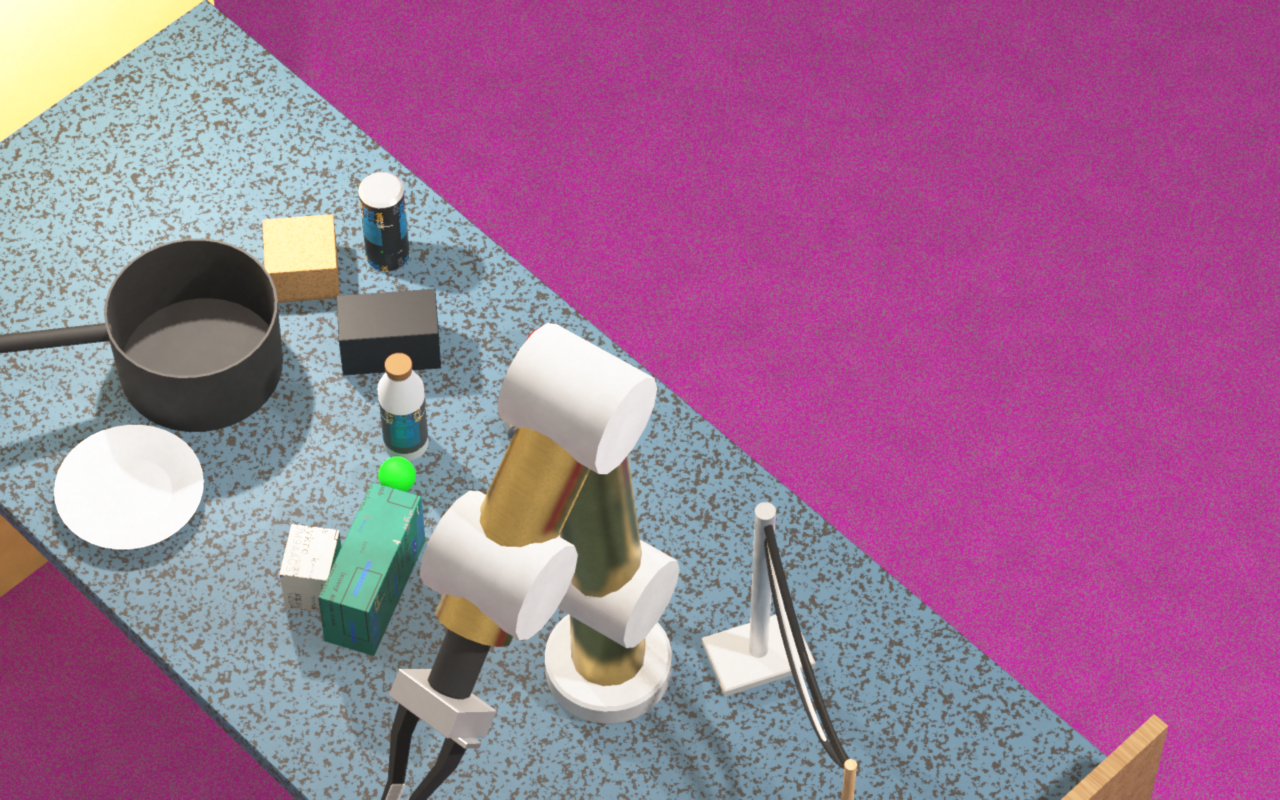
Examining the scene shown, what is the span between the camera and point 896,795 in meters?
3.94

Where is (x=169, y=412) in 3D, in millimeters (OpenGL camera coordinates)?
(-545, -14, -4180)

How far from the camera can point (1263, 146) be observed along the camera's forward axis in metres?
5.58

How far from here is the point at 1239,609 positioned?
201.01 inches

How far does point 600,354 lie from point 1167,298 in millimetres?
2091

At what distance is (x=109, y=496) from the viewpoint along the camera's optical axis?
13.629ft

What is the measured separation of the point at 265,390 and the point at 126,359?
17.6 cm

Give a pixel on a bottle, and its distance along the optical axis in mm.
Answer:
(402, 409), 4099 mm

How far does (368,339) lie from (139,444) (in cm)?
29.2

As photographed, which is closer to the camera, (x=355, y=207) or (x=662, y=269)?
(x=355, y=207)

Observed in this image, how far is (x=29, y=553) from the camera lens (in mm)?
5105

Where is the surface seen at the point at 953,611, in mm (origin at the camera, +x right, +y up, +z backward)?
(443, -299, -5105)

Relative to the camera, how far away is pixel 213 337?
14.048 feet

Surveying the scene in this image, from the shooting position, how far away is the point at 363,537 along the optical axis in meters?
4.01

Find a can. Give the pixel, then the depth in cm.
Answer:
(384, 221), 425.5 cm

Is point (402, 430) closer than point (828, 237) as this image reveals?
Yes

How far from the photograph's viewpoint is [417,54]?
18.663 ft

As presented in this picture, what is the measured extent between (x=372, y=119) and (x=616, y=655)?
1877mm
